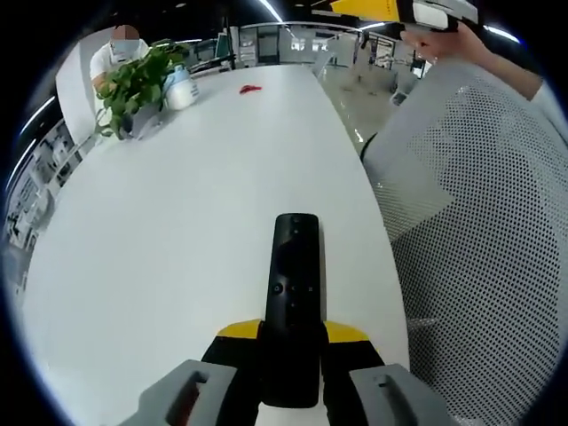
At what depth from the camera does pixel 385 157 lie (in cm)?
20.4

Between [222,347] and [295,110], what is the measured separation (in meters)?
0.416

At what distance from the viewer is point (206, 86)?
24.39 inches

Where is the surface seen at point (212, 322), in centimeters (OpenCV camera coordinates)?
(-7.0, 8.5, 13.6)

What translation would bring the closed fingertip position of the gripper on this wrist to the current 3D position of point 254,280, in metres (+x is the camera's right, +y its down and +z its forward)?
(-0.032, 0.000, 0.034)

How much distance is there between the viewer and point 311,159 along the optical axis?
0.247m

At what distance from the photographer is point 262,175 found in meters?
0.231

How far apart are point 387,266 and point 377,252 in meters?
0.017

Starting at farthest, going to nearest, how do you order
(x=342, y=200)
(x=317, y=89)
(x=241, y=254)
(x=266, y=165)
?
1. (x=317, y=89)
2. (x=266, y=165)
3. (x=342, y=200)
4. (x=241, y=254)

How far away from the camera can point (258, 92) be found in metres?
0.452

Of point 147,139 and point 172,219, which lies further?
point 147,139

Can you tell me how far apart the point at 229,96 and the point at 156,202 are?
0.442 metres

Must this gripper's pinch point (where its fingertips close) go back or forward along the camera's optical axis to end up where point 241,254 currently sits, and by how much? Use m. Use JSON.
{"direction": "forward", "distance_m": 0.049}

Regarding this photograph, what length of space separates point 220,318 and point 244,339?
2.91 inches

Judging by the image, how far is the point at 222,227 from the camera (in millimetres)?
189

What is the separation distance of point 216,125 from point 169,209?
0.226 meters

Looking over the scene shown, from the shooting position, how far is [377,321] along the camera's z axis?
5.22 inches

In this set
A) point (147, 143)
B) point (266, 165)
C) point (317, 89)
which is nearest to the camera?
point (266, 165)

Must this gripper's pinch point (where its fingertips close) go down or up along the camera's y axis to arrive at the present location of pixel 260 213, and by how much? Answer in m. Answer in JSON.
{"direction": "up", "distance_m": 0.062}

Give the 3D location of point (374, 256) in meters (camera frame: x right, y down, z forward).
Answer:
(0.079, 0.031, 0.167)

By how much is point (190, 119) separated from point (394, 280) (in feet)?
1.744

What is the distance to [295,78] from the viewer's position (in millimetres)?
562

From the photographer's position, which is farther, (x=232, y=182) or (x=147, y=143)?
(x=147, y=143)

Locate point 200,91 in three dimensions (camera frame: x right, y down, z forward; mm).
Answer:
(-386, -553, 565)

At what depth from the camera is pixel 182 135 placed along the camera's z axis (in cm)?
32.3

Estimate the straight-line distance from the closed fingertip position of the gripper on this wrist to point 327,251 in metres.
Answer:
0.063
